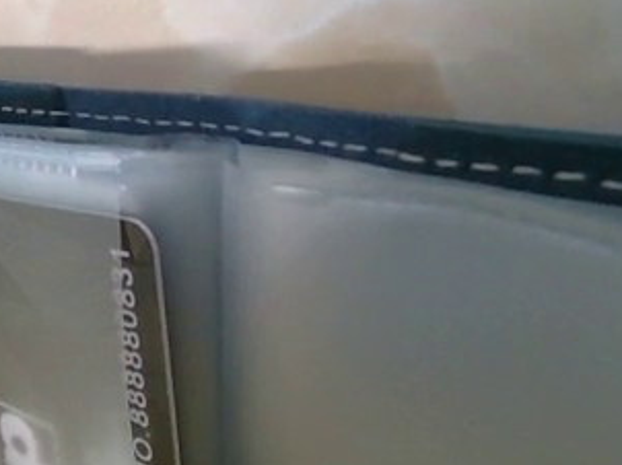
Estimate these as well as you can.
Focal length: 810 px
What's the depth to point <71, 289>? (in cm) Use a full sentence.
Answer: Along the camera's viewing axis, point <71, 289> is 8.8cm out.
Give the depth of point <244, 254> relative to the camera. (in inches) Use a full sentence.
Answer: The camera is separated from point <244, 254> by 3.2in.
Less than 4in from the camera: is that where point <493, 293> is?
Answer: Yes
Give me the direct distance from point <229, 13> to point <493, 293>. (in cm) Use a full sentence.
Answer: Measured in 3D, the distance from point <229, 13> to point <493, 293> is 3.8cm.
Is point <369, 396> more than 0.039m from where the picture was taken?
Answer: Yes
